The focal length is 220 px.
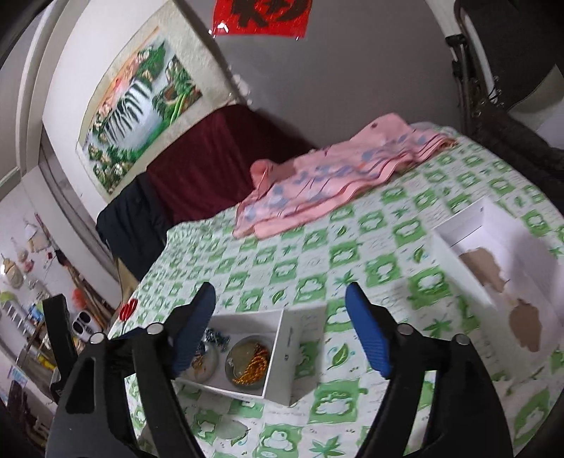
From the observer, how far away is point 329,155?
24.67 inches

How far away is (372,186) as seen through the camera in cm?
37.1

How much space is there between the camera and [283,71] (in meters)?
0.565

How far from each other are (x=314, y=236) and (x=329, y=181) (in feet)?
0.451

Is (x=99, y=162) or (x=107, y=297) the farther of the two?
(x=107, y=297)

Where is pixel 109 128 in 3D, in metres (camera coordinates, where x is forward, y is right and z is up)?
(0.762, -0.877, 0.527)

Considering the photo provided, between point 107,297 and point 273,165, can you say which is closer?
point 273,165

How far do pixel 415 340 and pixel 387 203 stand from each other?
0.290m

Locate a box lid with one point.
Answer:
(494, 261)

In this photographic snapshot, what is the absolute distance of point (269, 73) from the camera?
0.578 metres

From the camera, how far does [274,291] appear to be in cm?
29.5

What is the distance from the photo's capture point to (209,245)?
528 millimetres

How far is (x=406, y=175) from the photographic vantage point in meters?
0.341

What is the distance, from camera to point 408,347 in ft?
0.204

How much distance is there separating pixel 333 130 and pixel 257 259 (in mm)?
525

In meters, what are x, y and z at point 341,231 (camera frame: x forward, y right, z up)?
(0.324, 0.093, -0.001)

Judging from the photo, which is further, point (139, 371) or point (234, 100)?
point (234, 100)

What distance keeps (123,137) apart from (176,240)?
64.0 cm
